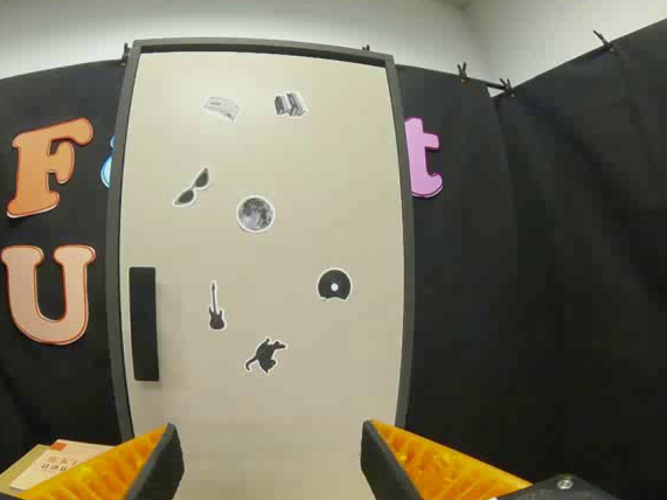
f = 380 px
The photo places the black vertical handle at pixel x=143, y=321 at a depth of 0.363 meters.
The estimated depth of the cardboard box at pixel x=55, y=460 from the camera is 0.502 meters.
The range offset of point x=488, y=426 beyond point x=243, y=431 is 0.759 meters.
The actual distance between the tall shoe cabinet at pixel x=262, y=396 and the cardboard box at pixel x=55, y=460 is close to 0.549 meters.
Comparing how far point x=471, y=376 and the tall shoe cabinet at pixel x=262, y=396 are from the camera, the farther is point x=471, y=376.
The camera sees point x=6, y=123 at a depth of 0.798 meters.
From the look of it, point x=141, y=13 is 1.051 meters from the camera.
